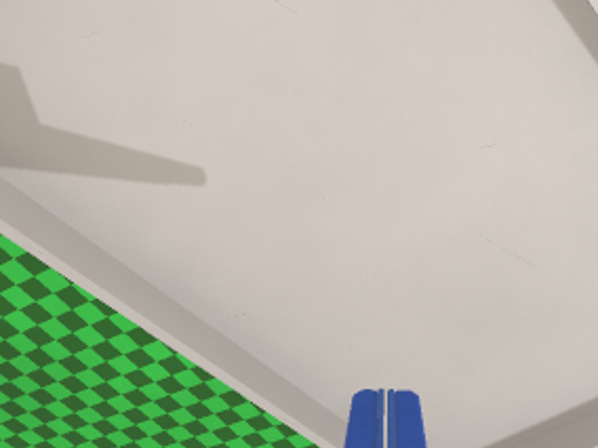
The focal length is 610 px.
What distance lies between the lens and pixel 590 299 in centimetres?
18.7

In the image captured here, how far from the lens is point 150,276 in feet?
0.69

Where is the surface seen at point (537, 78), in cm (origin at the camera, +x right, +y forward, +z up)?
(6.1, 14.7, 3.7)

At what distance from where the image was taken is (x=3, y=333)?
24.4 centimetres

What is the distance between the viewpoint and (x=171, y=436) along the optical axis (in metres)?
0.27

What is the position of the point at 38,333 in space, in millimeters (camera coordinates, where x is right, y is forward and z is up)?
(-94, 241, -40)

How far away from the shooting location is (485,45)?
0.14 m

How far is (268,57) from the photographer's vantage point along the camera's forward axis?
0.515 feet

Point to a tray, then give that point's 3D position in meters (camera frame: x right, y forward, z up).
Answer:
(319, 118), at (0.006, 0.165, 0.029)

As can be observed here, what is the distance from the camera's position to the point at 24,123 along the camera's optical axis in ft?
0.60

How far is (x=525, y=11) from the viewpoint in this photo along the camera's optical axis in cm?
13.8
